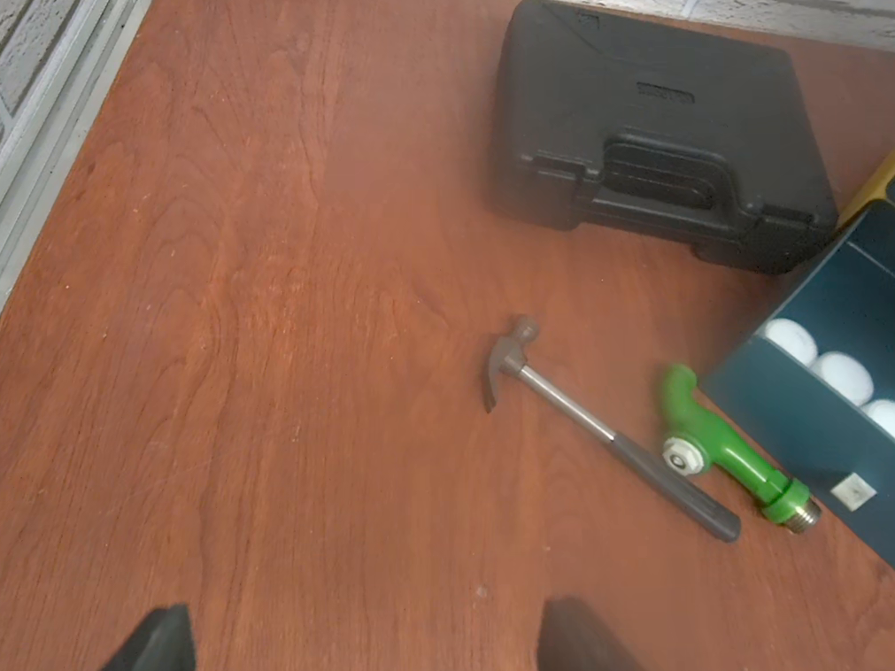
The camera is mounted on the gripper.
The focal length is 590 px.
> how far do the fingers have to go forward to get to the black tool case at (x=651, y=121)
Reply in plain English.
Along the gripper's pointing direction, the black tool case at (x=651, y=121) lies ahead of the fingertips by 371 millimeters.
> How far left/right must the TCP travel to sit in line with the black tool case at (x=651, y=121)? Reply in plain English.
Centering the tool tip on the black tool case at (x=651, y=121) calls for a sideways translation of 204 millimeters right.
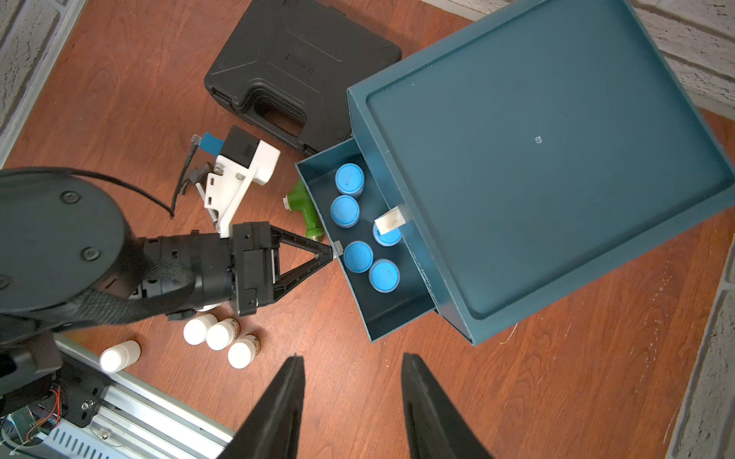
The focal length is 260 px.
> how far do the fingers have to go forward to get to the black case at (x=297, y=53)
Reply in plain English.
Along the gripper's pointing direction, the black case at (x=297, y=53) lies ahead of the fingertips by 355 millimeters.
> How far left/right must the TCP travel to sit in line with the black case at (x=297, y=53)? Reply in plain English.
Centering the tool tip on the black case at (x=297, y=53) calls for a sideways translation of 87 millimeters left.
